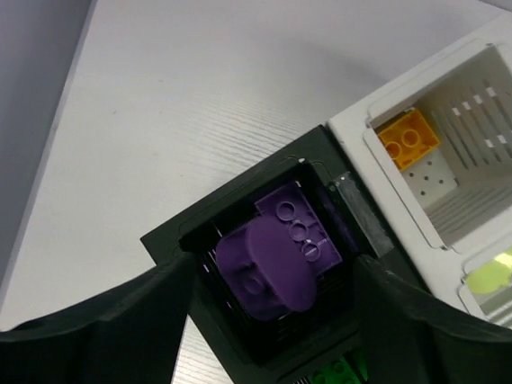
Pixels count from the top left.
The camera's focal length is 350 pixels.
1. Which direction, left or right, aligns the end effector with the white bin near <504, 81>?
right
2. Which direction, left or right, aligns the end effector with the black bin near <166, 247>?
left
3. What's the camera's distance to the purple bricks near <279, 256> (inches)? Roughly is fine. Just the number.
8
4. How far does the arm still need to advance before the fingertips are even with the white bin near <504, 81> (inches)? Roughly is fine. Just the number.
3
